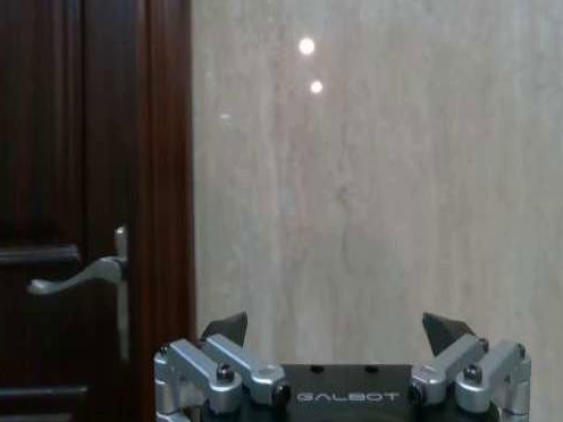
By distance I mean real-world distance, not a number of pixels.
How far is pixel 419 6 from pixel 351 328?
24.9 centimetres

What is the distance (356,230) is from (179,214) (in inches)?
6.70

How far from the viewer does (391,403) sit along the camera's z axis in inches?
4.67

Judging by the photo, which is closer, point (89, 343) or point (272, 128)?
point (272, 128)

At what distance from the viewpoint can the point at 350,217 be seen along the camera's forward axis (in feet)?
1.168

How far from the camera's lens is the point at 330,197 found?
35.9cm

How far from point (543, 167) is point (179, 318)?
1.198 feet

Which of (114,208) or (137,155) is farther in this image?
(114,208)

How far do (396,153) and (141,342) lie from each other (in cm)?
28.3

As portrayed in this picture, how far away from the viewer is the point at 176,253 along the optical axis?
0.357m

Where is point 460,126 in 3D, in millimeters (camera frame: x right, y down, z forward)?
(175, -62, 342)

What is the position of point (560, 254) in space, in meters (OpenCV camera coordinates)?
(0.268, 0.032, 0.328)

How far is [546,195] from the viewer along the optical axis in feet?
1.083

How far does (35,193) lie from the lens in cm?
51.2

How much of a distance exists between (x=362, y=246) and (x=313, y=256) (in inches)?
1.91

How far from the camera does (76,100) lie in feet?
1.655

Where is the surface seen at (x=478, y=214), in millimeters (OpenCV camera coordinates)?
(191, 3, 339)

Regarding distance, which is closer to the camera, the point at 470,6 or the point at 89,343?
the point at 470,6

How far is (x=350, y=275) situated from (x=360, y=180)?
0.070 metres

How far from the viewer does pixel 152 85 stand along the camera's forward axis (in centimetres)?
37.2

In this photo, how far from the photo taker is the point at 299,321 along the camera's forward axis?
36.1 centimetres
